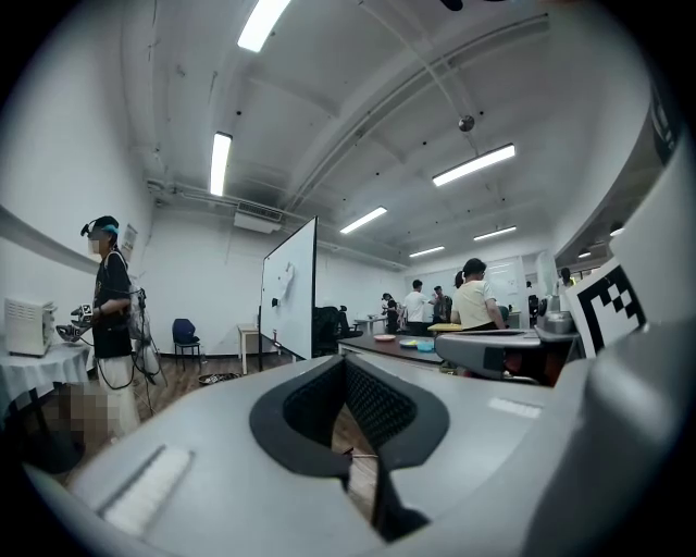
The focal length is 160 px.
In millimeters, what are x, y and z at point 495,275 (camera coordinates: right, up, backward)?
(4898, 20, -4259)

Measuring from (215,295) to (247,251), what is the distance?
115.4cm

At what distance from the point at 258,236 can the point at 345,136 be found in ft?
9.298

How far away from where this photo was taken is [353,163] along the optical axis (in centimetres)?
258.9

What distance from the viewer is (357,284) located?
201.55 inches

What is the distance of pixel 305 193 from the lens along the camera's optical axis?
306.9 cm

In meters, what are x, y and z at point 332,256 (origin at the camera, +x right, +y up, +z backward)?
(-0.376, 0.580, -4.649)

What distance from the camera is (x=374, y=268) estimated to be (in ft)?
18.939

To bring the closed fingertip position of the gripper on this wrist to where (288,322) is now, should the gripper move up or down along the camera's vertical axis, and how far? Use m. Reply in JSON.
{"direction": "down", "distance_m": 0.267}

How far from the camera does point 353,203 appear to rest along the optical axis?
3.811 m

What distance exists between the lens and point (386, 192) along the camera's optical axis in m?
3.366

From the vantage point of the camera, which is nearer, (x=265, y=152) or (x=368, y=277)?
(x=265, y=152)

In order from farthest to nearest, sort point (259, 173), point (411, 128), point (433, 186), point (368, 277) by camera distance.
point (368, 277), point (433, 186), point (259, 173), point (411, 128)

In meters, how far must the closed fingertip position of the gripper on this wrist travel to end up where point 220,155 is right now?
2.393

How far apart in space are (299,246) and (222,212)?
3.310 metres

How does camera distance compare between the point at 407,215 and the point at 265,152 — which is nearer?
the point at 265,152

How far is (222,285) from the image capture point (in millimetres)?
2907

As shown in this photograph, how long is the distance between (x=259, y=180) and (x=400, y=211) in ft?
11.347

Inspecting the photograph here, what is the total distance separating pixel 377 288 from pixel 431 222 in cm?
282.6

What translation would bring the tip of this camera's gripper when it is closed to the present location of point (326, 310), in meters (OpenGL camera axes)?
(-0.385, -0.643, -3.161)

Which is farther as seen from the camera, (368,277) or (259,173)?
(368,277)

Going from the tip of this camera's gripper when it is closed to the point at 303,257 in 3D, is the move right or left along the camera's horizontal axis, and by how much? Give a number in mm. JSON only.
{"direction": "left", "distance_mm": 265}

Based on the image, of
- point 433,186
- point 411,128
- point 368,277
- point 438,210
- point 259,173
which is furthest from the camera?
point 368,277

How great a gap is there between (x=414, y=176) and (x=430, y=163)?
41.5 cm

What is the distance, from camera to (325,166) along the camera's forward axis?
2466 mm

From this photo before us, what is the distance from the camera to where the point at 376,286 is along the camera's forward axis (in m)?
5.693

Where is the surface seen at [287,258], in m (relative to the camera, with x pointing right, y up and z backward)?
(-0.441, 0.138, -1.208)
